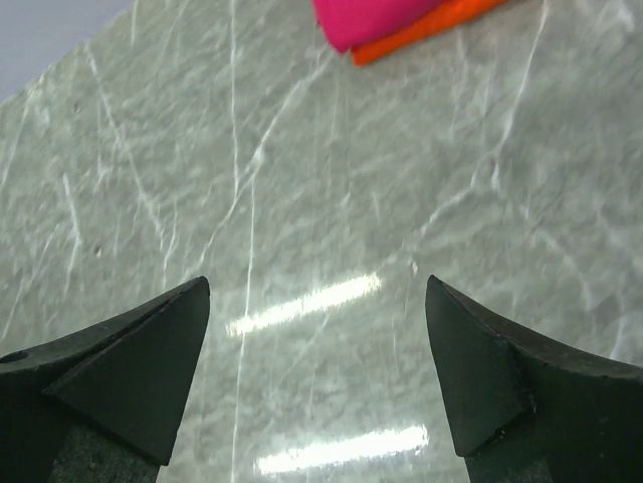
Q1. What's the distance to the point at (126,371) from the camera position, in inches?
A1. 3.5 in.

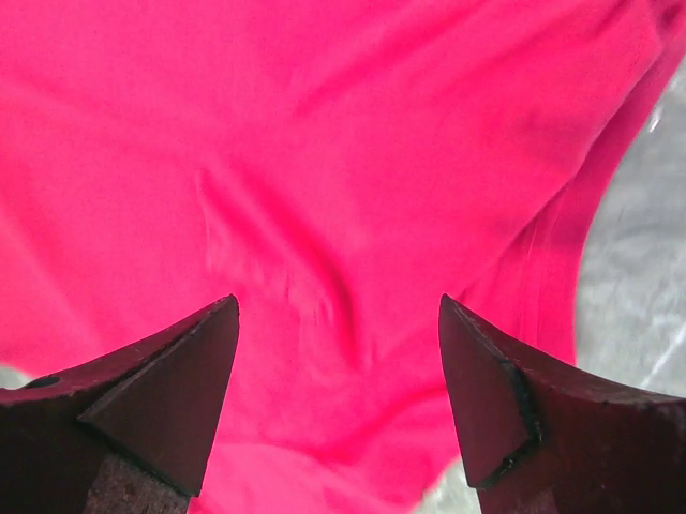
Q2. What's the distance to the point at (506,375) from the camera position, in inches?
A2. 3.2 in.

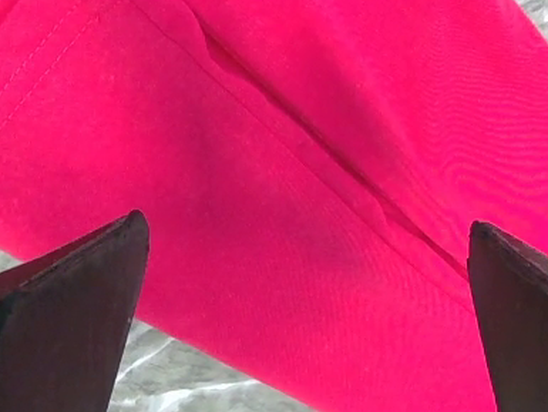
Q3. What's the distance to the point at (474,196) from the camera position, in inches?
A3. 10.0 in.

